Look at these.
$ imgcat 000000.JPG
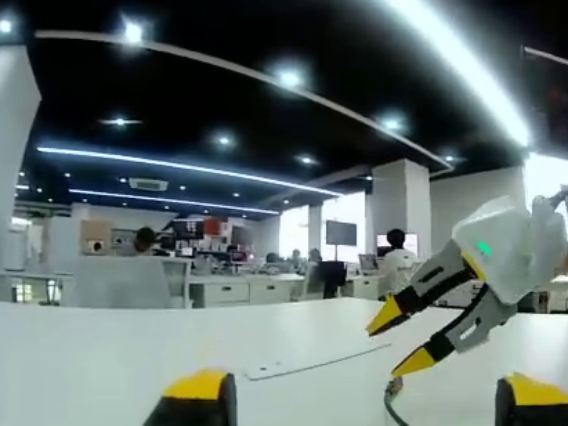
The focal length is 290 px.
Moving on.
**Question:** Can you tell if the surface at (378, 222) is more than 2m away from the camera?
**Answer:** yes

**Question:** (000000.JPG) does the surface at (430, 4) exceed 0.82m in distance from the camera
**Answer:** yes

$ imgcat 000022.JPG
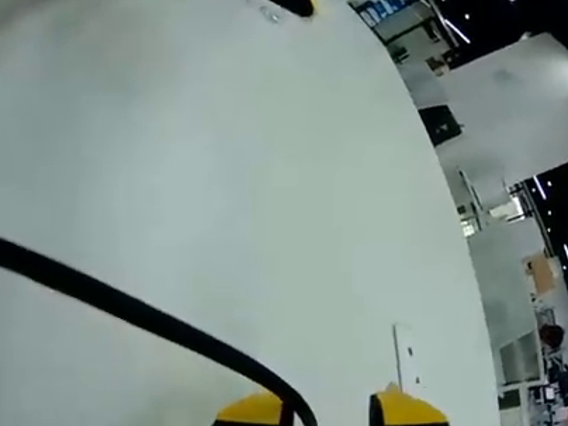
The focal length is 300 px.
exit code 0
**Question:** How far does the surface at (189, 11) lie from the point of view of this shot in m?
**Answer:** about 0.23m

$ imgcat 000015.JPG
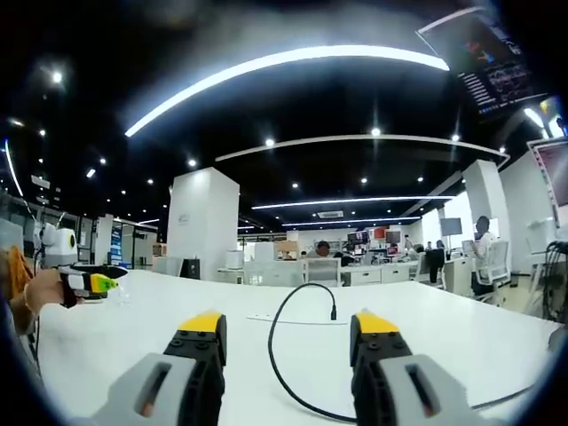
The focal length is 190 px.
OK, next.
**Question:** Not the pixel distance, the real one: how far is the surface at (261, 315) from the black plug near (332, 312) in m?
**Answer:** about 0.23m

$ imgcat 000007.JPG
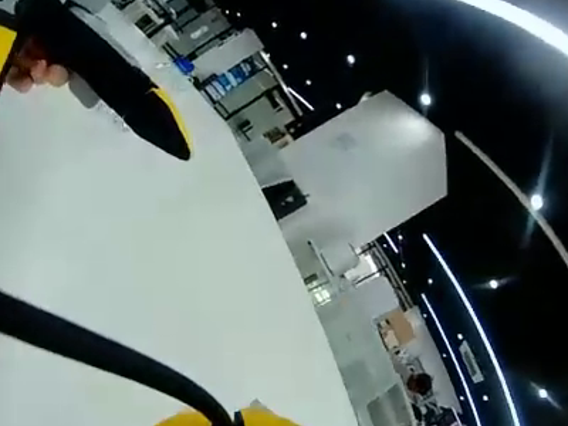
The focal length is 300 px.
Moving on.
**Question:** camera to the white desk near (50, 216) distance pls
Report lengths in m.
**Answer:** about 0.18m

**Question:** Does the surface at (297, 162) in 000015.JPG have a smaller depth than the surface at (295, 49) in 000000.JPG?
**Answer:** no

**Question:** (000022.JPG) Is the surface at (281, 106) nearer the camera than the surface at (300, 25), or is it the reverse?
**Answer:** the surface at (281, 106)

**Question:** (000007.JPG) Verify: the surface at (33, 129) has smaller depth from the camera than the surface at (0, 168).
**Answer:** no

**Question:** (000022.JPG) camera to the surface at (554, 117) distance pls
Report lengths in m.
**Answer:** about 1.75m

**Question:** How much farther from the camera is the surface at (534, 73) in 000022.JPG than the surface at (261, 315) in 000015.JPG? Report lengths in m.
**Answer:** 1.28m

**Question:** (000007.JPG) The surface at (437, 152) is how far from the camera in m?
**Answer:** about 2.81m

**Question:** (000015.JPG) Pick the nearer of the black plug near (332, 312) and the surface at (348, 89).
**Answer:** the black plug near (332, 312)

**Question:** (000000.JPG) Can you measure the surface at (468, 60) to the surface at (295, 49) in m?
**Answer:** about 1.64m

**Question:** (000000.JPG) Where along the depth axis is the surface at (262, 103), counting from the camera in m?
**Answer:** about 3.63m

